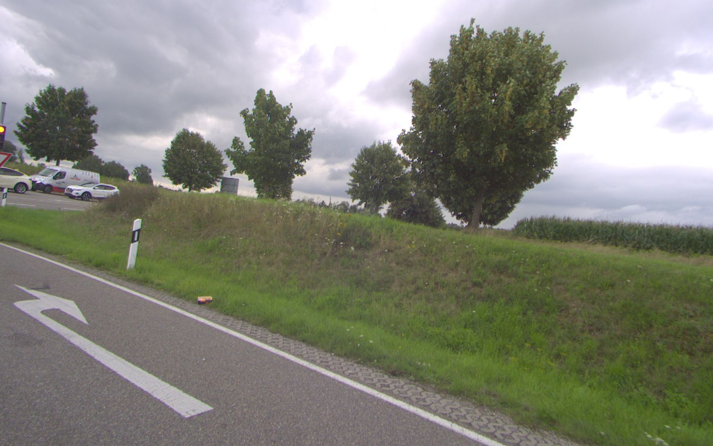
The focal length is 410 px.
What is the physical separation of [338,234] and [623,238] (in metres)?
19.5

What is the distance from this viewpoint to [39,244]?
9420 millimetres

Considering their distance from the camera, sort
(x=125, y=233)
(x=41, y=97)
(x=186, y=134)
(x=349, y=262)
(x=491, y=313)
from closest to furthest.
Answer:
(x=491, y=313), (x=349, y=262), (x=125, y=233), (x=41, y=97), (x=186, y=134)

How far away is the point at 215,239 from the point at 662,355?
10.1 m

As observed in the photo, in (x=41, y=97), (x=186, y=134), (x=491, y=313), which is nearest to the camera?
(x=491, y=313)

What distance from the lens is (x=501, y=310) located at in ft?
21.3

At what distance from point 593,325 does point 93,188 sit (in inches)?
1504

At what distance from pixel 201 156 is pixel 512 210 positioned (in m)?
45.9

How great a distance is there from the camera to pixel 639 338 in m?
5.50

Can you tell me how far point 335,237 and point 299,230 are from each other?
54.7 inches

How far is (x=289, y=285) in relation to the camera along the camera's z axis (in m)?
8.51

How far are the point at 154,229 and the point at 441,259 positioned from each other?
9.53 metres

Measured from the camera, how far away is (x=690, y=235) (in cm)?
2064

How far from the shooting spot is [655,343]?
5.43 metres

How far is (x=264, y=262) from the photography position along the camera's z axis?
390 inches

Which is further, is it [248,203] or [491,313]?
[248,203]

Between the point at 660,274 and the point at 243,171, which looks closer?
the point at 660,274

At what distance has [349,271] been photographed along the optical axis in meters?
8.66

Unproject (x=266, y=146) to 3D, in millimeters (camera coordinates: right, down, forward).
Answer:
(-4383, -3595, 20054)

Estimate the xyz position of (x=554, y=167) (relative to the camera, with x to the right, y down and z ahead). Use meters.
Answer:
(7.84, -2.11, 16.28)

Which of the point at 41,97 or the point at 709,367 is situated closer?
the point at 709,367

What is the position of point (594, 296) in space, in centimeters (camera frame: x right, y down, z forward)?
(365, 108, 631)

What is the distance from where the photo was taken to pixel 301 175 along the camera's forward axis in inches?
877
